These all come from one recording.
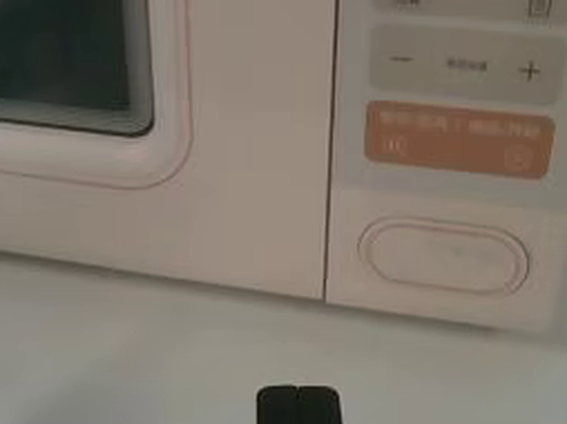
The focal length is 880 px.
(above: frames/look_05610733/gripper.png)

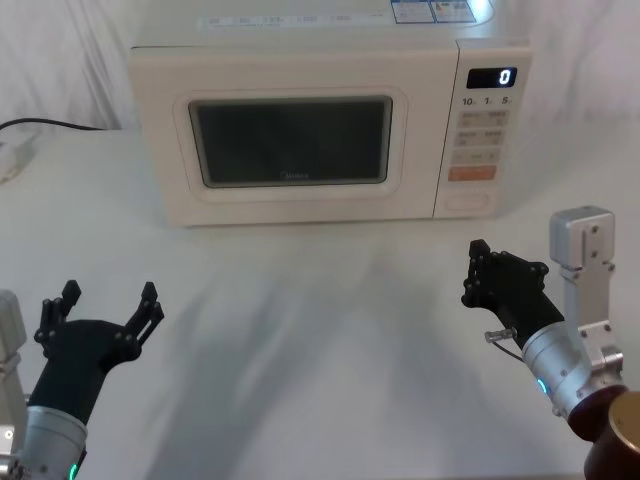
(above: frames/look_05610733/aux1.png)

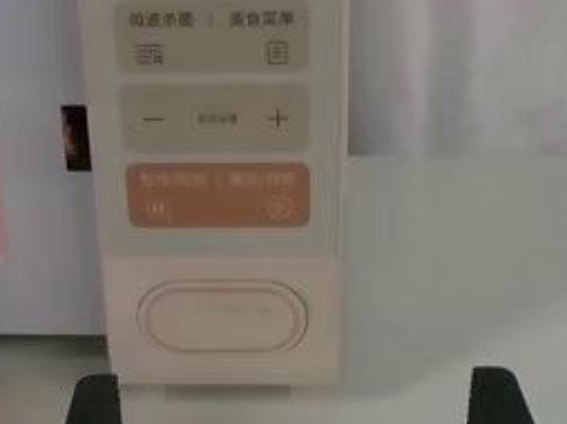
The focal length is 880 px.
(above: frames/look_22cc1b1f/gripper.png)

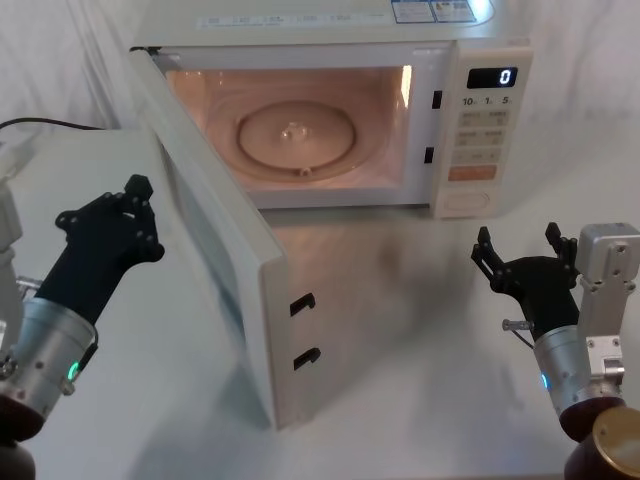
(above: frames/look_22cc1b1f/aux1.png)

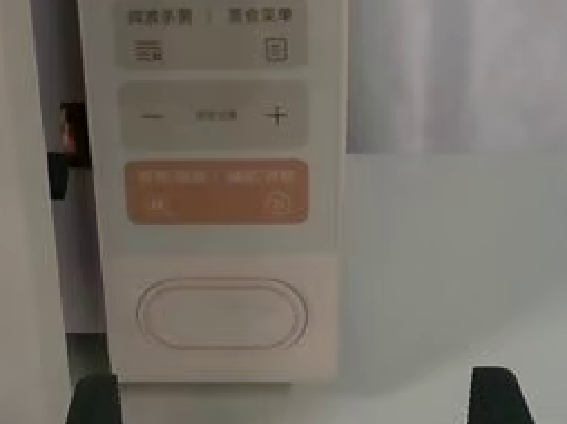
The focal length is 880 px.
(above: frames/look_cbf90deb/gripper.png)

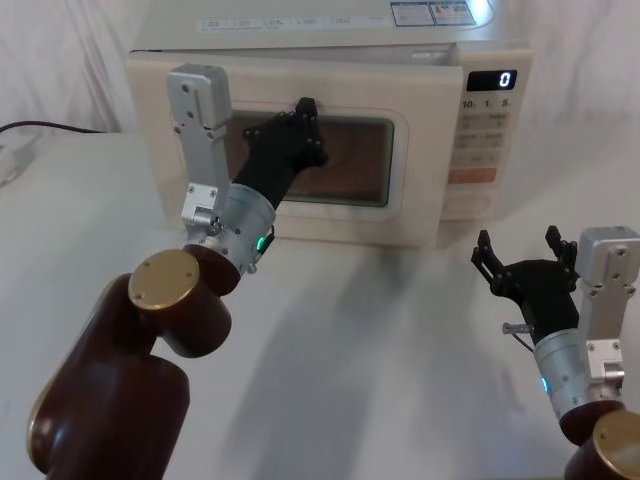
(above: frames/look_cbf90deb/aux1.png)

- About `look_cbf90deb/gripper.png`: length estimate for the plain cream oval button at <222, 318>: 6 cm
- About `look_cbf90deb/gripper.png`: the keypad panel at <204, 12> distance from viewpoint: 26 cm
